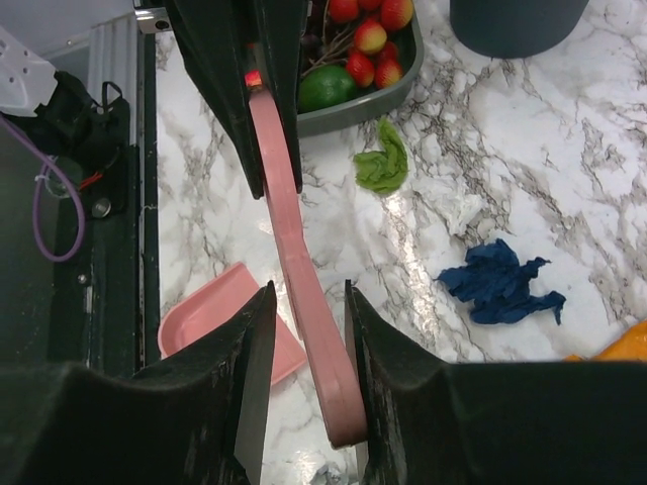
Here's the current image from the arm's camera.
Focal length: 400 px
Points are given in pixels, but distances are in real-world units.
Length of the straight line joining the spot at pixel <275, 168> and the spot at pixel <296, 382>? around 32.8cm
What's the distance from my viewpoint to the spot at pixel <275, 168>? around 14.2cm
Quick check: how far is the spot at pixel <227, 191> from the spot at pixel <370, 194>? around 18.8cm
Would you say the spot at pixel <70, 125> lies more than 25cm from where the camera is? Answer yes or no. yes
Distance of the spot at pixel <316, 416> from the lens? around 40.4cm
How far does the spot at pixel <316, 416> sit from the spot at pixel <70, 125>? around 44.8cm
Estimate the camera's range to the spot at pixel <227, 191>. around 52.0cm
Is it the spot at pixel <296, 382> or the spot at pixel <54, 336> that's farther from the camera? the spot at pixel <54, 336>
